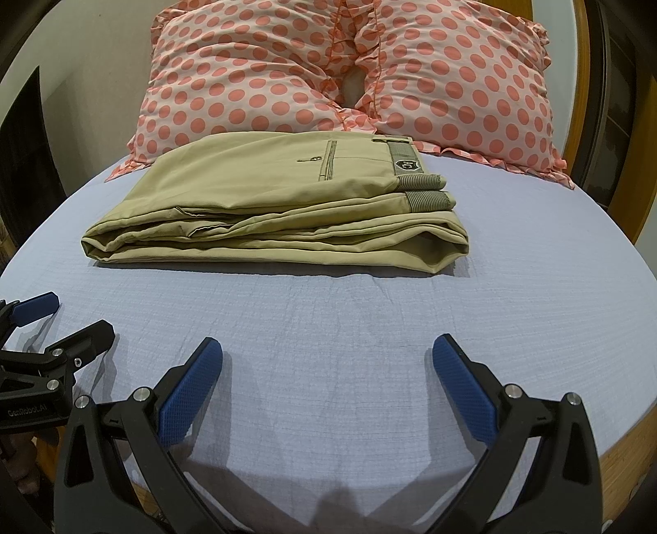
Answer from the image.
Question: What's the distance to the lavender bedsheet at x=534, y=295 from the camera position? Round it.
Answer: The depth is 0.13 m.

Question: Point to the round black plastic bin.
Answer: I don't see the round black plastic bin anywhere in the frame.

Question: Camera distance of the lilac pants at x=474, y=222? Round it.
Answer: I don't see the lilac pants anywhere in the frame.

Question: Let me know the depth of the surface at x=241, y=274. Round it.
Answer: Depth: 0.15 m.

